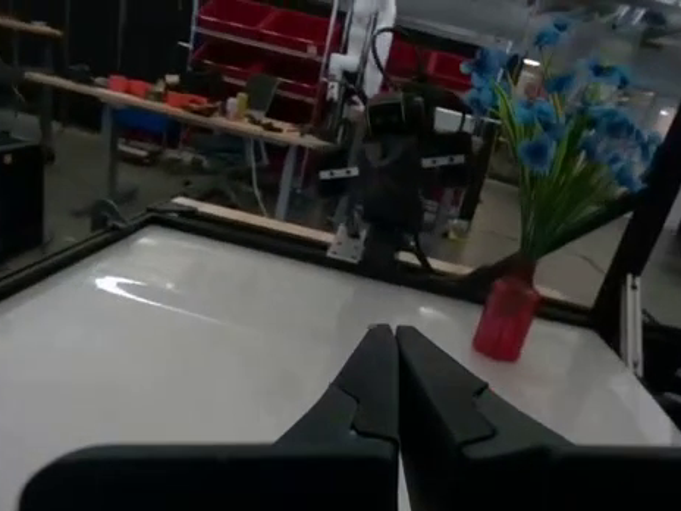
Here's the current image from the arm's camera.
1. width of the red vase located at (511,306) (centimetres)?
Around 6 centimetres, I'd say.
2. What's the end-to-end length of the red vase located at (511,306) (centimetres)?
It comes to about 12 centimetres.
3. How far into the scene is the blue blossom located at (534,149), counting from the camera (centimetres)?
I'd estimate 44 centimetres.
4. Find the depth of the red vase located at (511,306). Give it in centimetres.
The camera is 57 centimetres from the red vase located at (511,306).
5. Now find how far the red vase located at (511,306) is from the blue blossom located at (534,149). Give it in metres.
Best guess: 0.20 metres.
